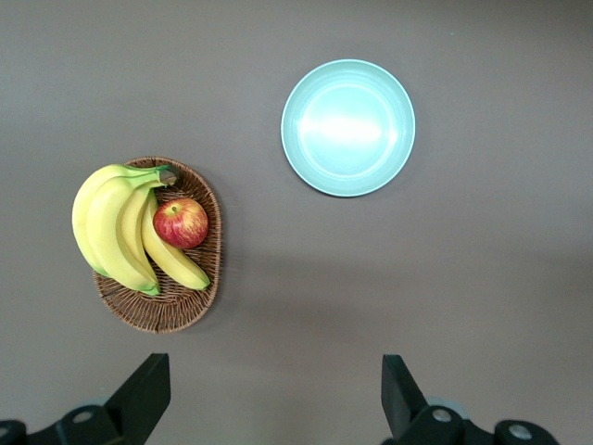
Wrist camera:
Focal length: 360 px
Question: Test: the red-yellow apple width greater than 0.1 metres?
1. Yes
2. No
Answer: 2

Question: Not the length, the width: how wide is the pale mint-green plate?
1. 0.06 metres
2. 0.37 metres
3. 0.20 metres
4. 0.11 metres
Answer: 3

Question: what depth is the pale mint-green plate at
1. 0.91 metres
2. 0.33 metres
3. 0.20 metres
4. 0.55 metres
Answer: 4

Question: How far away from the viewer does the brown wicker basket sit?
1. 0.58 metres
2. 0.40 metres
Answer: 1

